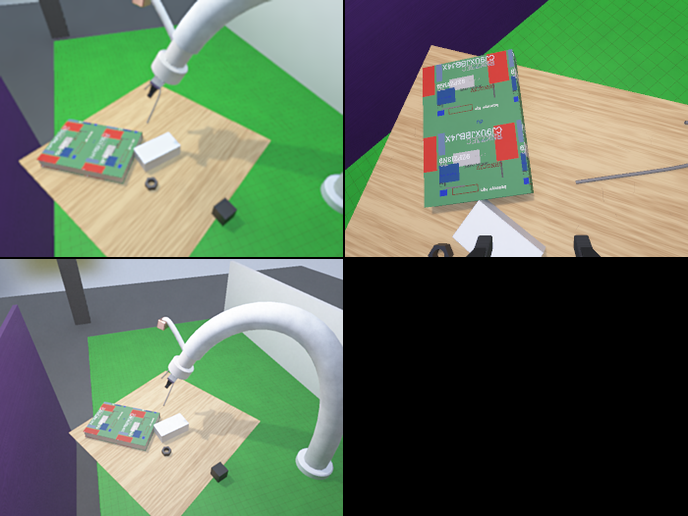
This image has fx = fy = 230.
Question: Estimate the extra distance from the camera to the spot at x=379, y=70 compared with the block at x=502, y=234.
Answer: 0.34 m

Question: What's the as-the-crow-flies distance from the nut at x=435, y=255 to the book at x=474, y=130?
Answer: 0.17 m

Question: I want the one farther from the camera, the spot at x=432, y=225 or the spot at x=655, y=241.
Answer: The spot at x=432, y=225

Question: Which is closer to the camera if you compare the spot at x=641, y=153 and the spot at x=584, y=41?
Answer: The spot at x=641, y=153

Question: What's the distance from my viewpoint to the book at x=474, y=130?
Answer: 0.32 m

